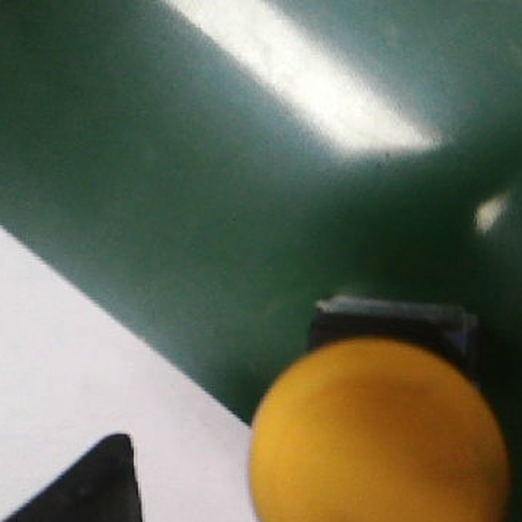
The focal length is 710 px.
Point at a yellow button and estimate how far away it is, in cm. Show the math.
Location: (381, 466)
Edge pixels: (250, 471), (508, 471)
Span in the image = 508 - 250 = 258 px
Physical span: about 3.9 cm
Distance from the camera = focal length * physical span / span in the image = 710 * 3.9 / 258 = 10.7 cm
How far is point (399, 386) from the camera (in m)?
0.107
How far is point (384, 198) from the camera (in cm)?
17.0
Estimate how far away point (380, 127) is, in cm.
16.8
